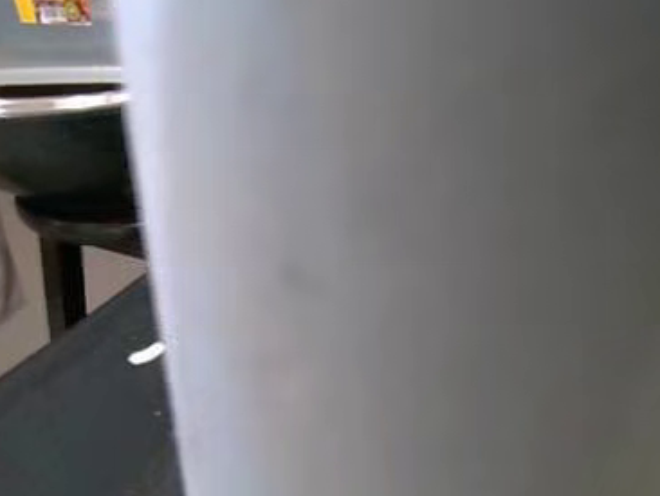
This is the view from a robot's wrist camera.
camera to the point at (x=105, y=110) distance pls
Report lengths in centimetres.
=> Somewhere near 56.1 cm.
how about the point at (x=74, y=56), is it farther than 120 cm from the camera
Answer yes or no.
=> No.
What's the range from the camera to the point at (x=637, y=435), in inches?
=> Roughly 2.0 in.
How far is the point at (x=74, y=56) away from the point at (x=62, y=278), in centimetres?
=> About 25.1 cm.
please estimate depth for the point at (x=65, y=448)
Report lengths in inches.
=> Roughly 11.1 in.
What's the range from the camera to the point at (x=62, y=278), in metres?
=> About 0.753 m.
